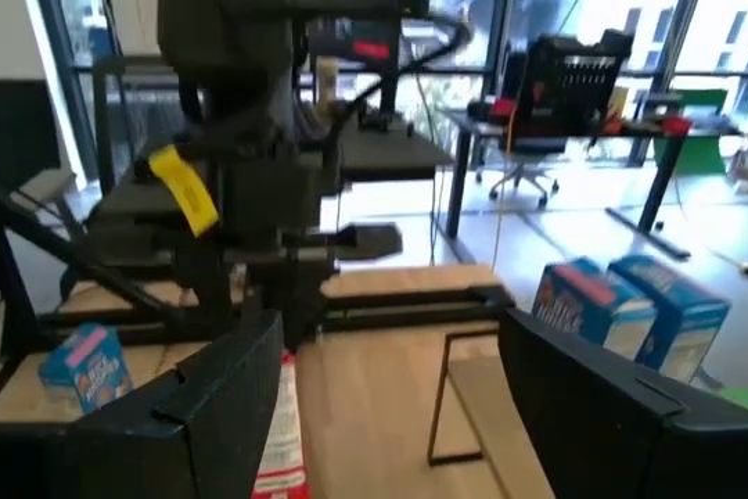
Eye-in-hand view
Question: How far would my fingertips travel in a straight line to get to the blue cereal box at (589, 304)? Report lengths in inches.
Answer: About 10.3 inches straight-line.

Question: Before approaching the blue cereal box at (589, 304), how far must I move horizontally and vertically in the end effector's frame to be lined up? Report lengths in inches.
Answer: Go 6.1 inches right and 3.6 inches down.

